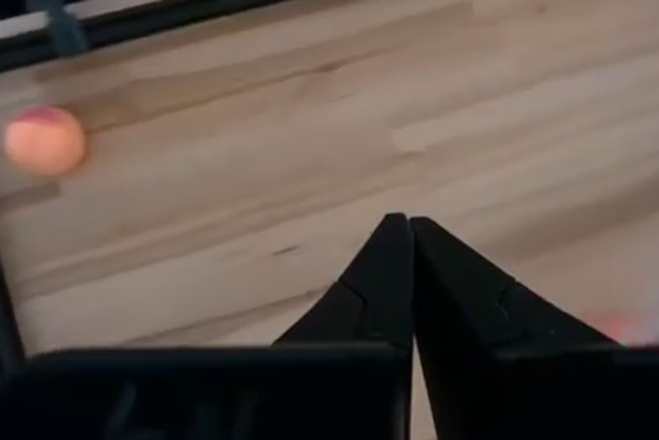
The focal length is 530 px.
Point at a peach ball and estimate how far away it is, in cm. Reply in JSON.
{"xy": [43, 139], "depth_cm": 37.6}
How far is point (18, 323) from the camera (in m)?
0.401
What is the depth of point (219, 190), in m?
0.433
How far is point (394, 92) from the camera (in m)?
0.462
